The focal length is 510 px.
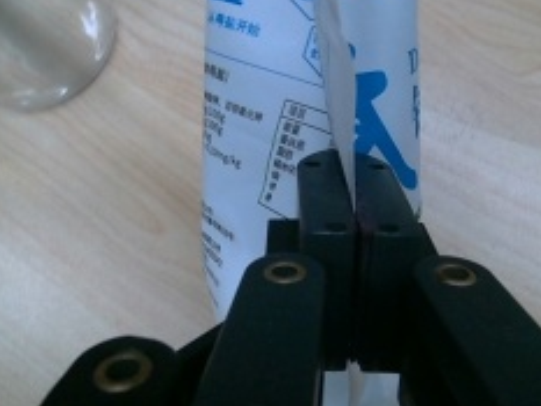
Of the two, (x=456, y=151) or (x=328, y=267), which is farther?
(x=456, y=151)

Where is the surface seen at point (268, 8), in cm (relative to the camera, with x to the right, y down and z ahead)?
(0.0, -4.9, 12.5)

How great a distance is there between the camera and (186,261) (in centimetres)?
21.7

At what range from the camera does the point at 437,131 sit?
0.728 feet

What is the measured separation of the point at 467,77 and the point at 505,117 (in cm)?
2.5

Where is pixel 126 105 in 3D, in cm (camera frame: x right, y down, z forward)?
(-6.5, -4.5, 23.2)

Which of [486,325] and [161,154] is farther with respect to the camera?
[161,154]

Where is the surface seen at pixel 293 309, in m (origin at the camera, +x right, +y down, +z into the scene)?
(0.003, 0.014, 0.067)

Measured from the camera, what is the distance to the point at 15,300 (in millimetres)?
218

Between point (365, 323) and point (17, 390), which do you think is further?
point (17, 390)

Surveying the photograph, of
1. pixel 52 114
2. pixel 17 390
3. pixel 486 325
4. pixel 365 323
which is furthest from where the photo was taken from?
pixel 52 114

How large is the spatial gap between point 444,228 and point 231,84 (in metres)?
0.12

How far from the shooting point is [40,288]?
8.60 inches

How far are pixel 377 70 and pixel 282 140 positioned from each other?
0.124 ft

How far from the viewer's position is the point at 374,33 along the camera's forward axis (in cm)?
10.3

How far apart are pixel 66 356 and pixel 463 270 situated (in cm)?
18.5

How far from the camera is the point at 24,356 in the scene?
21.4cm

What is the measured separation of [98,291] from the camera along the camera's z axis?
21.7 centimetres

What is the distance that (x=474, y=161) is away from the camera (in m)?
0.22

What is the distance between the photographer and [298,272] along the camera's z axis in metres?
0.07

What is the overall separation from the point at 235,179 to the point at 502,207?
0.13 m

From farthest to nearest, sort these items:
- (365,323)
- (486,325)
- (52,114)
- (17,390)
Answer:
(52,114)
(17,390)
(365,323)
(486,325)

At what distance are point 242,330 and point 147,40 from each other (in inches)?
8.06
